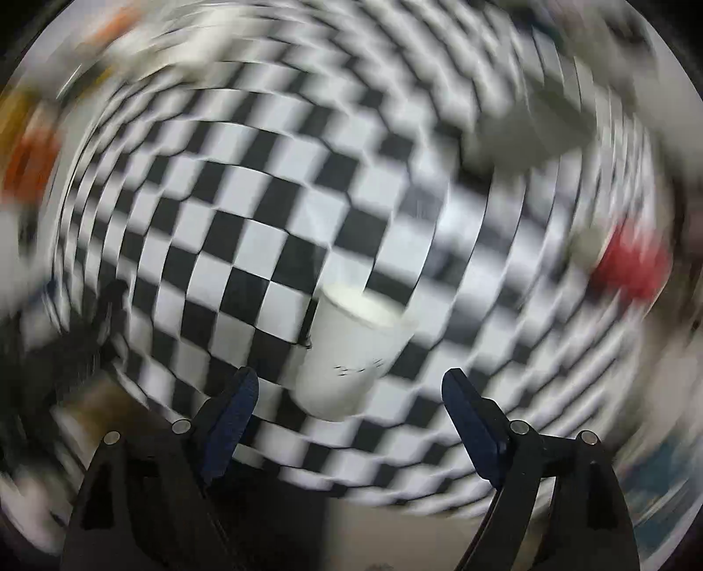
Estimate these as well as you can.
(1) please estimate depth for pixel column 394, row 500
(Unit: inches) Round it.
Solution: Close to 9 in.
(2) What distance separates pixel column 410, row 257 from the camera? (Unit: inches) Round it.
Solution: That's 8 in.
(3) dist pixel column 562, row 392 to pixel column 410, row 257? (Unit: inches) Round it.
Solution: About 9 in.
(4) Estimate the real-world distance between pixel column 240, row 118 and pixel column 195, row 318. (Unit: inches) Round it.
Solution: 7 in
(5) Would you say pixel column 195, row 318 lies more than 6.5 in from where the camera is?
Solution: Yep.
